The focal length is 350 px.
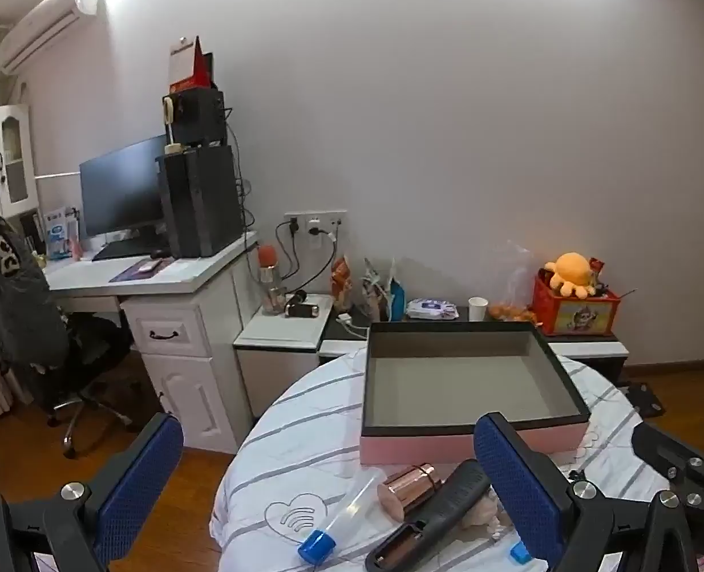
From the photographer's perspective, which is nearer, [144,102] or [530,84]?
[530,84]

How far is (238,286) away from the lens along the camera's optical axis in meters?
1.21

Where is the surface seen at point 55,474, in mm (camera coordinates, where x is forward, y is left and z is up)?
(926, 1253, -779)

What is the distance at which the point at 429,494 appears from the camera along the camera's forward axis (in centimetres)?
29.2

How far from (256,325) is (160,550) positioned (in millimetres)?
890

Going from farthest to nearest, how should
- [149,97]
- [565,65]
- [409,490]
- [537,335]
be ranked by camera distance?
[149,97]
[565,65]
[537,335]
[409,490]

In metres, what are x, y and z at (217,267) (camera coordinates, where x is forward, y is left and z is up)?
(1.049, 0.420, 0.062)

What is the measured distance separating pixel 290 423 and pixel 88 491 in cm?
39.2

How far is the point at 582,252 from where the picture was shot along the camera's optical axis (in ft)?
4.05

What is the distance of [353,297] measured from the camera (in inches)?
54.70

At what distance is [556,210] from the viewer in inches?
47.18

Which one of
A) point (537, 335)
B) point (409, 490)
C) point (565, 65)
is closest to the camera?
point (409, 490)

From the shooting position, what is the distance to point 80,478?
0.95 m

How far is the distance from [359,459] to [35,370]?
125.7 centimetres

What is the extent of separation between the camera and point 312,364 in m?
1.13

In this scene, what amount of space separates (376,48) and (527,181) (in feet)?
2.42

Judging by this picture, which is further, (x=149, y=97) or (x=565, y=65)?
(x=149, y=97)

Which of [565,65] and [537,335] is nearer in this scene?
[537,335]

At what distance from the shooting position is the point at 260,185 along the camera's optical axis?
132.5 cm

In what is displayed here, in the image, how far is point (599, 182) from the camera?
1.13 m

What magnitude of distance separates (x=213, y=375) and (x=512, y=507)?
1081mm

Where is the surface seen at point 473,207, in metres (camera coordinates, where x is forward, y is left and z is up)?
(1.249, -0.457, 0.300)

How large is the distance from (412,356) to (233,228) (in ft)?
3.05
